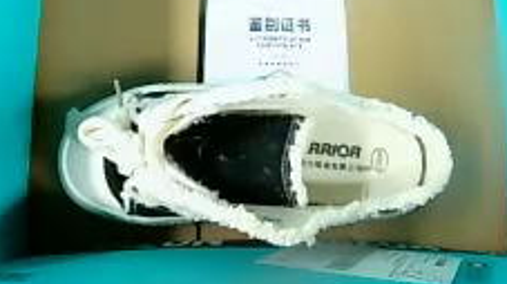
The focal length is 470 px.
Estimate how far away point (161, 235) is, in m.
0.344
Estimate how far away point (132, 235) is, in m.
0.343
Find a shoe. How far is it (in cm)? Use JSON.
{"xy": [280, 159], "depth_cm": 26.9}
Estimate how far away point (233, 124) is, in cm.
28.3
